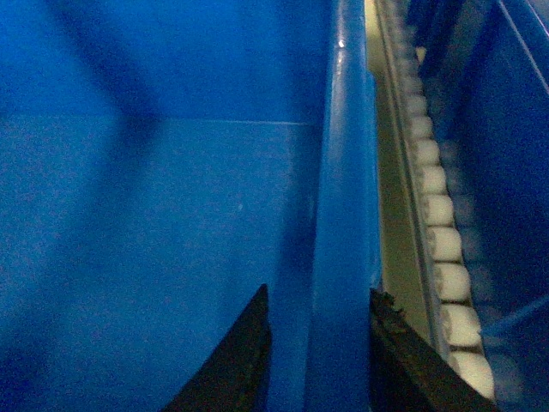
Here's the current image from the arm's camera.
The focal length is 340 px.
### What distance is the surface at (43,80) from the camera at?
12.0 in

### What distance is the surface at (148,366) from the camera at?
9.1 in

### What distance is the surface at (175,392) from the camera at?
8.2 in

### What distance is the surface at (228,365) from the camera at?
2.8 in

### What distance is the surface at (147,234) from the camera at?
11.0 in

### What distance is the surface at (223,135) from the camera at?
12.6 in

